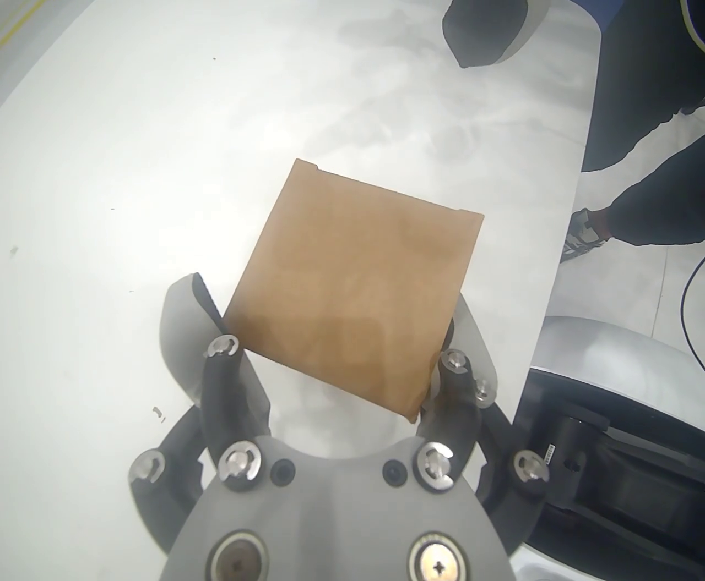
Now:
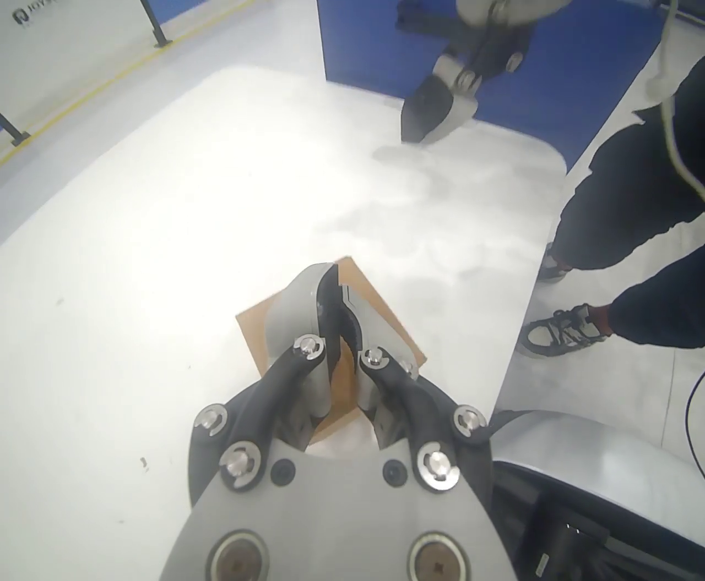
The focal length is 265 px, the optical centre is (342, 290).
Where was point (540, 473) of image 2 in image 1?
[545, 372]
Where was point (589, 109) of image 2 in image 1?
out of view
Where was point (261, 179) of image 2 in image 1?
[229, 61]
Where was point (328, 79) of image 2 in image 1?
out of view
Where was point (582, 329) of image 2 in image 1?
[581, 235]
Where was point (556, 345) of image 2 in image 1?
hidden
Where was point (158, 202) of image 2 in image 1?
[101, 110]
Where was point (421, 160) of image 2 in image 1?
[433, 20]
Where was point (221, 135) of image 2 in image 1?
[166, 14]
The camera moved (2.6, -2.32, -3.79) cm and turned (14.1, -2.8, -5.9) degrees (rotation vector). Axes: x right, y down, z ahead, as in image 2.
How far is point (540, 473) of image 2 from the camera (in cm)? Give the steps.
Match in image 1: (545, 372)
Lens distortion: too large to triangulate
Depth ≈ 43.4 cm
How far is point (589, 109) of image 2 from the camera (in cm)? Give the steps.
Match in image 1: out of view, so can't triangulate
Depth ≈ 27.5 cm
